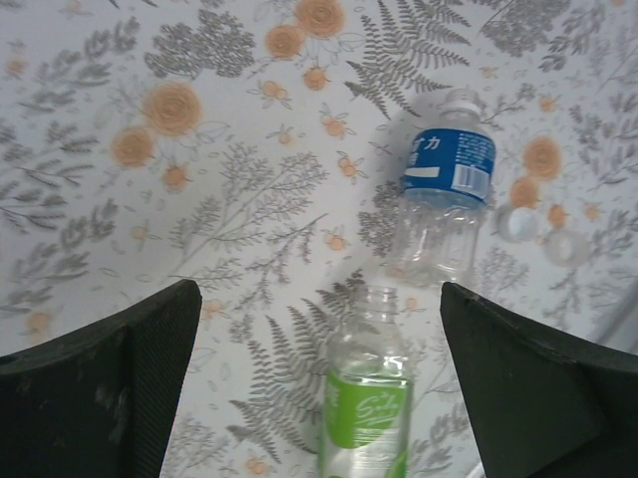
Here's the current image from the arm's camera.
- If we want the gripper farther from the green-label bottle at [369, 413], do we nudge it right or left?
= left
- To bring the blue-label bottle at [446, 169] over to the green-label bottle at [369, 413], does the robot need to move it down or up in the image?
= down
- Quick check: is the blue-label bottle at [446, 169] on the right side of the gripper? (Y/N)
= Y.
